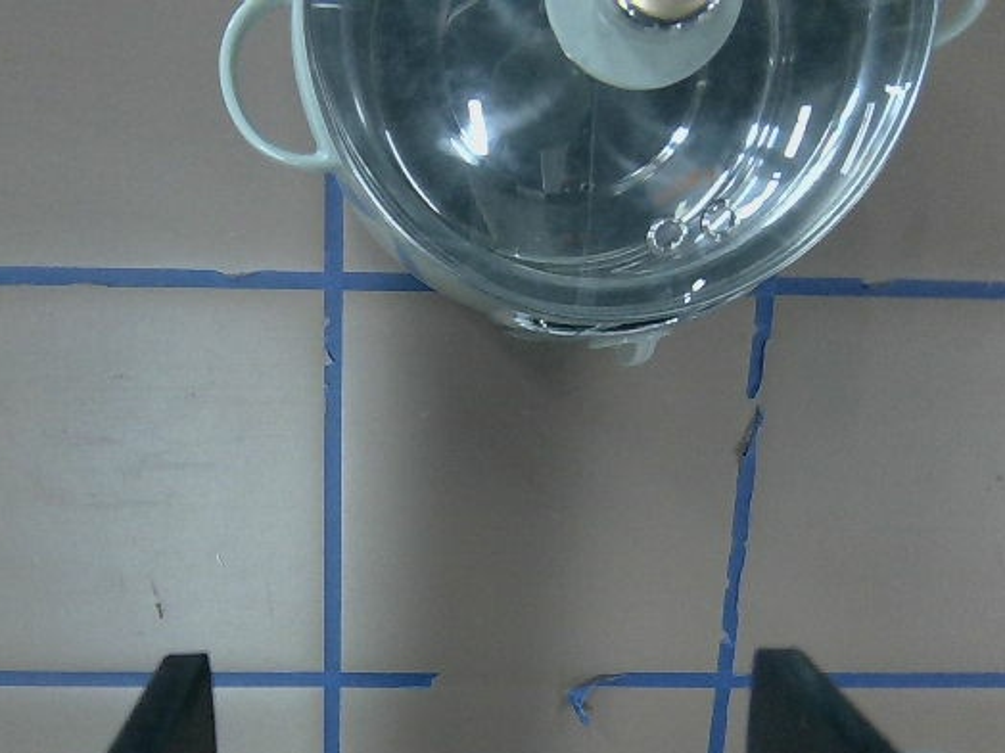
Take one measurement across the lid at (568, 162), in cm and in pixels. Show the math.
Physical span ≈ 21.2 cm
Edges: (344, 162), (881, 162)
Span in pixels = 881 - 344 = 537 px
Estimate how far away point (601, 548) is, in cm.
52.3
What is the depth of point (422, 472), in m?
0.510
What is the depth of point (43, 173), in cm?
46.9
